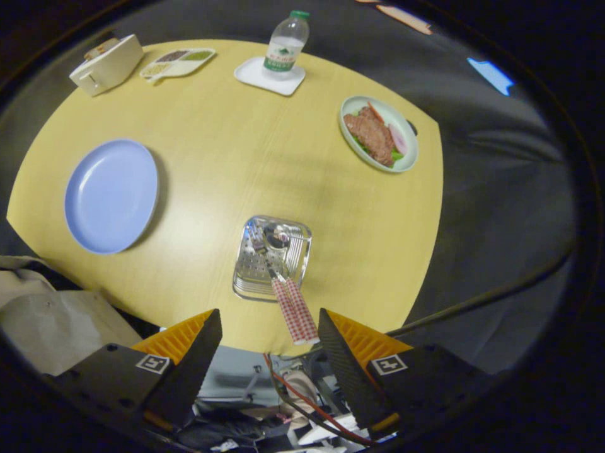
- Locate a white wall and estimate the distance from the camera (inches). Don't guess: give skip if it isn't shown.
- skip
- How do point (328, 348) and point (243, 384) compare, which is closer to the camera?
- The nearer one is point (328, 348).
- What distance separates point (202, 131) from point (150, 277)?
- ~12 in
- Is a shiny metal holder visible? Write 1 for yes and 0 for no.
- 1
